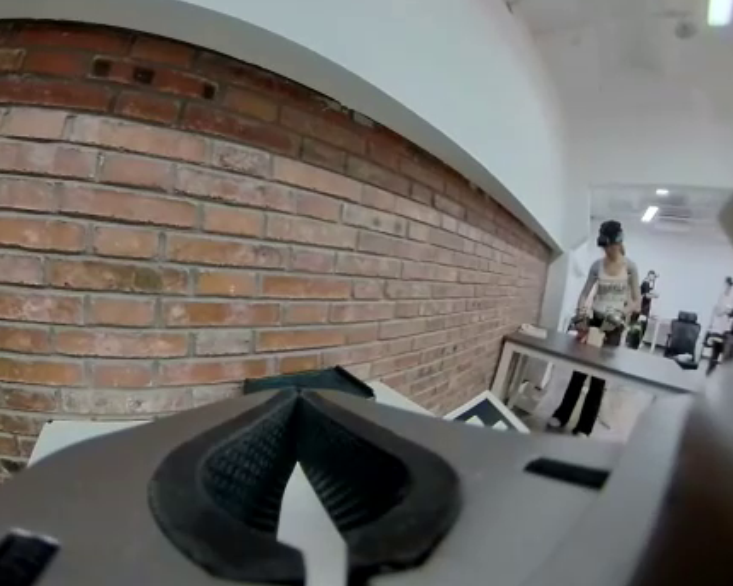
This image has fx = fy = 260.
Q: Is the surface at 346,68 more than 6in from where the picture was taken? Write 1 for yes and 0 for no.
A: 1
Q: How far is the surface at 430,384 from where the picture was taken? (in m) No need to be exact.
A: The depth is 1.05m.
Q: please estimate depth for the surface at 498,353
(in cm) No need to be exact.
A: Roughly 165cm.
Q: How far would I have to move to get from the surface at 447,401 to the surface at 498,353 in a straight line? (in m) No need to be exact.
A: About 0.64m, straight-line.
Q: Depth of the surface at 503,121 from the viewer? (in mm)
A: 866mm, roughly.
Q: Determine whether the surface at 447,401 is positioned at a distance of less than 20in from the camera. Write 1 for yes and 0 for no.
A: 0
